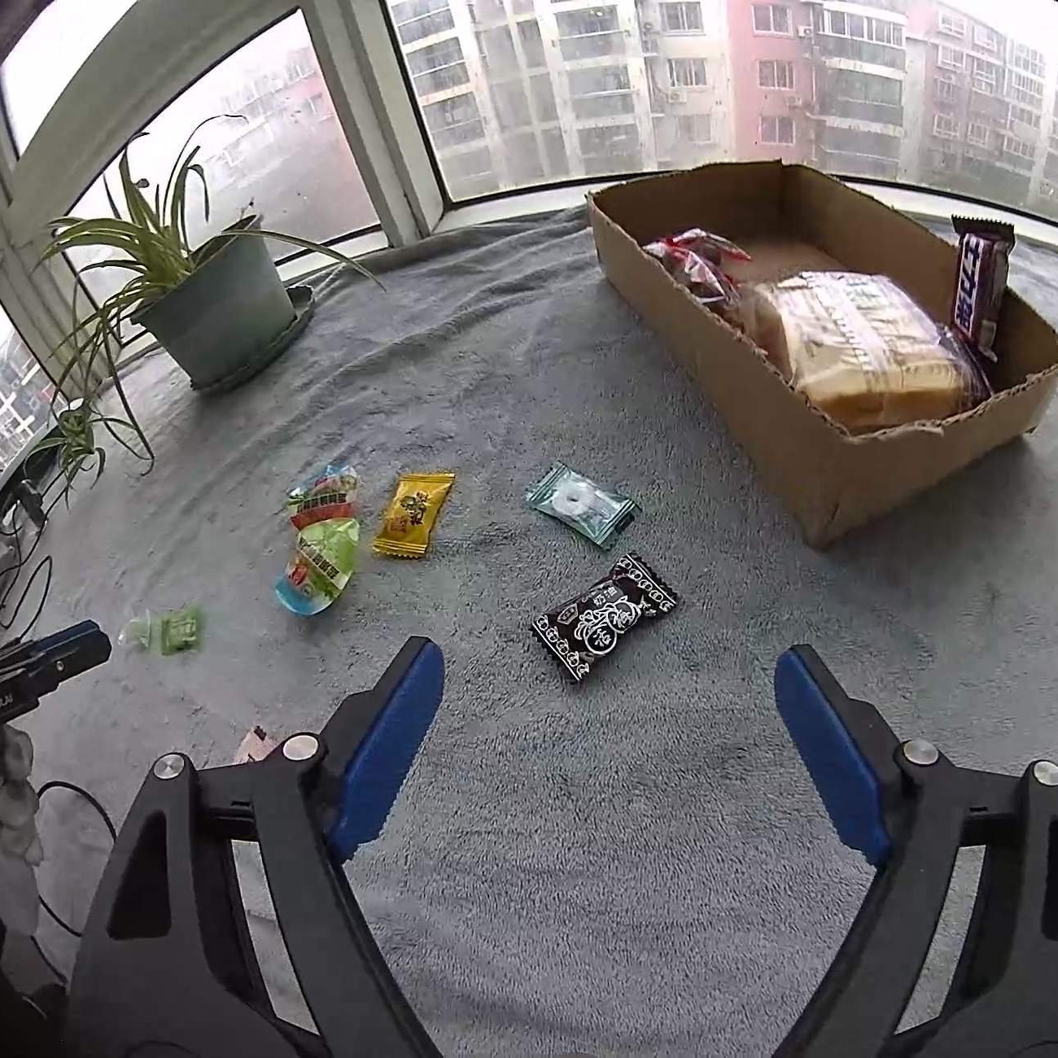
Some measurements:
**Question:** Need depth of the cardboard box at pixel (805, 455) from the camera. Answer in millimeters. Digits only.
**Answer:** 160

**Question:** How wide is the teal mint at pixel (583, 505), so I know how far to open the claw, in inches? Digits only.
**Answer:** 0.9

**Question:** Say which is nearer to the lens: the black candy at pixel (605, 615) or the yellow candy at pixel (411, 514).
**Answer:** black candy

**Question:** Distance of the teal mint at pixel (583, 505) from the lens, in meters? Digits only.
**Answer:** 0.209

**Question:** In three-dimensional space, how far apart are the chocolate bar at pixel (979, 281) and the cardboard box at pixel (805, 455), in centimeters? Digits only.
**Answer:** 15.6

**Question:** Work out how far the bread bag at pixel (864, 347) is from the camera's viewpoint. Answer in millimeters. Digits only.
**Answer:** 179

